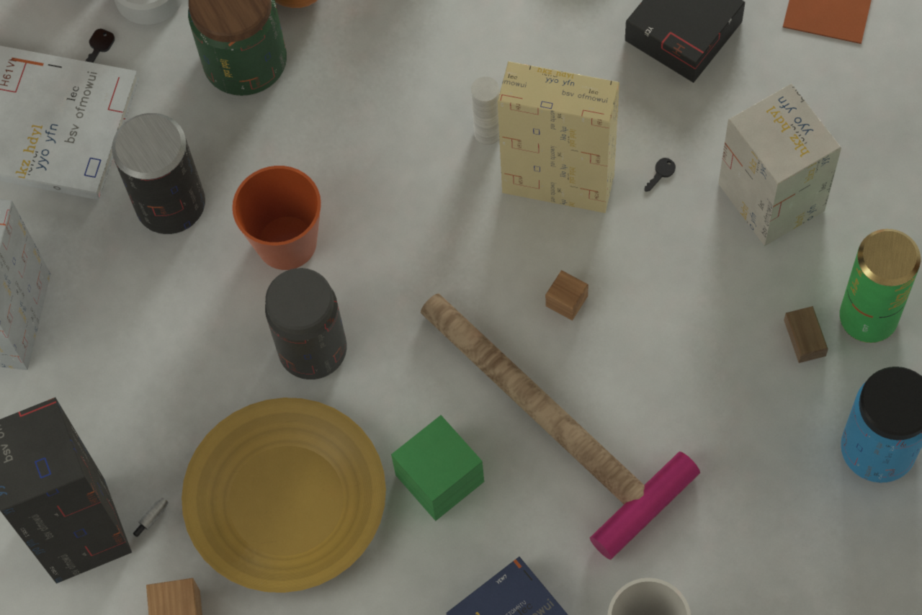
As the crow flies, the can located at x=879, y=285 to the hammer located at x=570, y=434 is 0.3 meters.
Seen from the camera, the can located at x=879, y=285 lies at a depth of 1.8 meters.
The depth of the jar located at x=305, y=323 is 1.8 meters.
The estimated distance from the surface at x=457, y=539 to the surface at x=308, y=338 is 0.2 meters.
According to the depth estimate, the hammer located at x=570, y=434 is 1.9 meters from the camera.
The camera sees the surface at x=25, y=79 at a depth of 2.0 meters.
